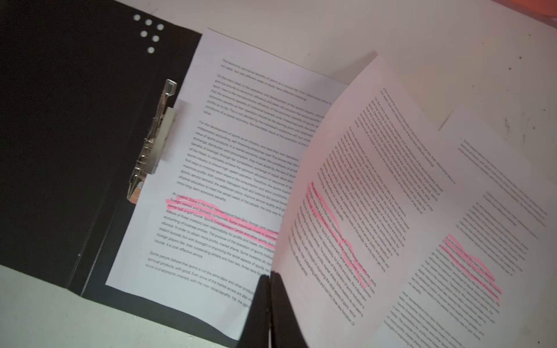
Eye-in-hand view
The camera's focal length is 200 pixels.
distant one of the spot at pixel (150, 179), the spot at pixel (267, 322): the spot at pixel (150, 179)
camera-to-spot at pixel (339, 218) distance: 23cm
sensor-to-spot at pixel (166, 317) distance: 21cm
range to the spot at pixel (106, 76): 23cm
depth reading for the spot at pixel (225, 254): 22cm
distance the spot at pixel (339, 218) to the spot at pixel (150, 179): 22cm
